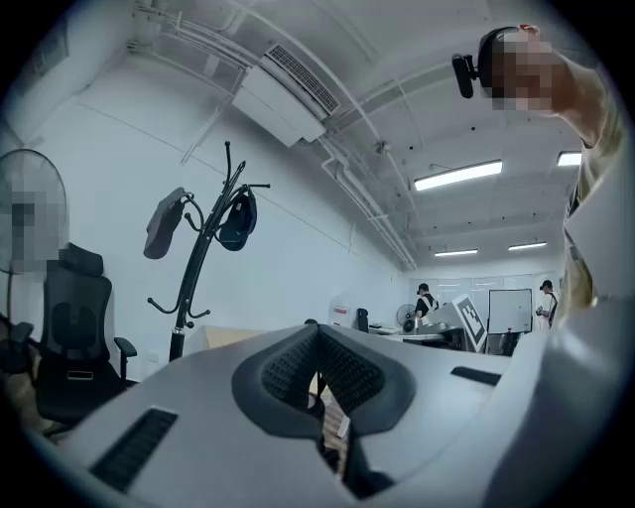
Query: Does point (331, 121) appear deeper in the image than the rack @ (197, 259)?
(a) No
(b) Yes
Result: (b)
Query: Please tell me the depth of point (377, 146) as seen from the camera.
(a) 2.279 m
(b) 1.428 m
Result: (b)
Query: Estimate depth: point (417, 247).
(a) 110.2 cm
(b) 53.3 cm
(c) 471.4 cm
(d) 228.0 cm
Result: (c)
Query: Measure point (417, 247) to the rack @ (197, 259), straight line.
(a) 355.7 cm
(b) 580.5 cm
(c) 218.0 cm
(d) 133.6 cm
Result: (b)
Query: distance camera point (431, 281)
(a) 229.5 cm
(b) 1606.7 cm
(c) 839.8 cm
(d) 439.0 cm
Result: (d)
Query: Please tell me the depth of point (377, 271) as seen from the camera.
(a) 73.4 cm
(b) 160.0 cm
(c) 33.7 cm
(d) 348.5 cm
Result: (d)
